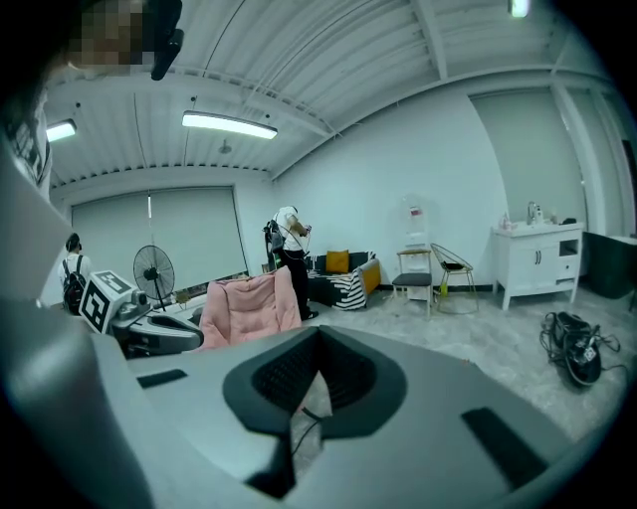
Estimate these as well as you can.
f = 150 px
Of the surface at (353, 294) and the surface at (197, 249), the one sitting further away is the surface at (197, 249).
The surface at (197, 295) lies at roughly eight feet from the camera.
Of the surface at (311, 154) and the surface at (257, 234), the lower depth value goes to the surface at (311, 154).
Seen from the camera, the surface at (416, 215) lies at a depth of five feet.
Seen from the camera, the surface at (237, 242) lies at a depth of ten feet.
